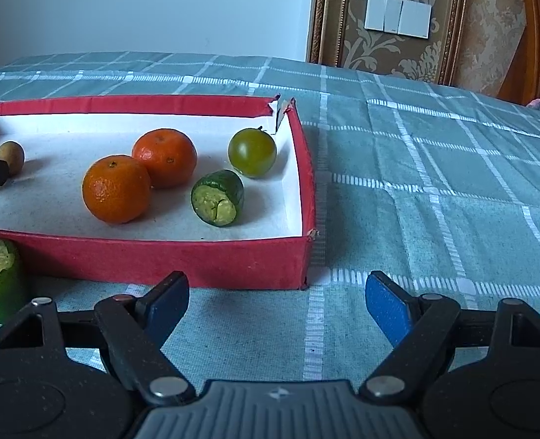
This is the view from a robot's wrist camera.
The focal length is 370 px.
what's the gap in depth from the spot at pixel column 41, row 259 to the checked cloth at column 453, row 206
Use m.
0.099m.
Who's closer to the camera, the spot at pixel column 471, row 275 or the spot at pixel column 435, row 193?
The spot at pixel column 471, row 275.
The spot at pixel column 156, row 32 and the spot at pixel column 48, row 179: which of them is farther from the lens?
The spot at pixel column 156, row 32.
